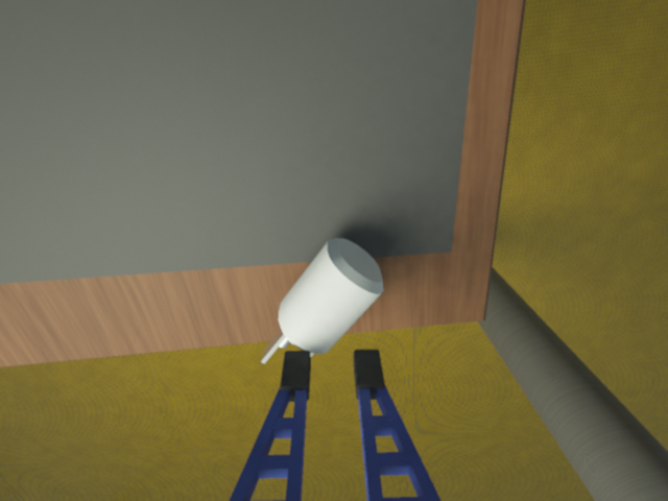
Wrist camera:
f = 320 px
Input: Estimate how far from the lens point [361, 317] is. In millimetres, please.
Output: approx. 140 millimetres
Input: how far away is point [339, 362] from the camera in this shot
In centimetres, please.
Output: approx. 123.0 centimetres
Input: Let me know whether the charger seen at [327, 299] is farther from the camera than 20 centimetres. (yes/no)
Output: no
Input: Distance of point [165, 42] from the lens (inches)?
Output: approx. 3.7 inches
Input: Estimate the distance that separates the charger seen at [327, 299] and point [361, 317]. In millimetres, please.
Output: approx. 43 millimetres
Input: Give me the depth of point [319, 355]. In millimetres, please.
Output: approx. 1212 millimetres
